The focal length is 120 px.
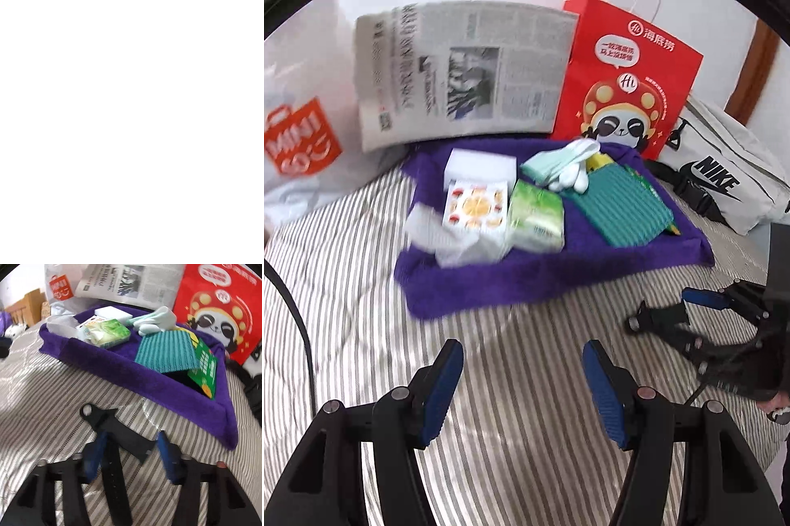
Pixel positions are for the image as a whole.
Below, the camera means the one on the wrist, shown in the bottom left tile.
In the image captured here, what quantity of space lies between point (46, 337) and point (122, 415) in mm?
209

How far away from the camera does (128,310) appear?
27.7cm

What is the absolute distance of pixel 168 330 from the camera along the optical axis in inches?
8.58

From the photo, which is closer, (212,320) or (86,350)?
(86,350)

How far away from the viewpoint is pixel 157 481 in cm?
10.5

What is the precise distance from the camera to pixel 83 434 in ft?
0.420

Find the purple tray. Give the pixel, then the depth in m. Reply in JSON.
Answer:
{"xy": [149, 384], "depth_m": 0.145}

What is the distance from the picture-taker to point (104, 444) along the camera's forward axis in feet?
0.344

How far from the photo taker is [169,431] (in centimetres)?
13.8

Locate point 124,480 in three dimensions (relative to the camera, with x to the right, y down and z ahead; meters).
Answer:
(-0.007, 0.086, 0.104)

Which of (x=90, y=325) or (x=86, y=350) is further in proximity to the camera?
(x=90, y=325)

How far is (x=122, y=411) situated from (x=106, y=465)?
0.213 ft

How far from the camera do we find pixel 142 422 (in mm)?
143

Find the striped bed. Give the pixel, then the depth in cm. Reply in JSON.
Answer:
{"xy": [38, 405], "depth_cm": 14.0}

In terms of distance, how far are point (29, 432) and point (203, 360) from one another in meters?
0.282

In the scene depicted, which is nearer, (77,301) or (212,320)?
(212,320)

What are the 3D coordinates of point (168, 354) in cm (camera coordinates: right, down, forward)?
(5.0, -5.4, 15.3)

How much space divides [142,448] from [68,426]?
8.9cm

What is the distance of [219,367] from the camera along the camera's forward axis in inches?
7.01
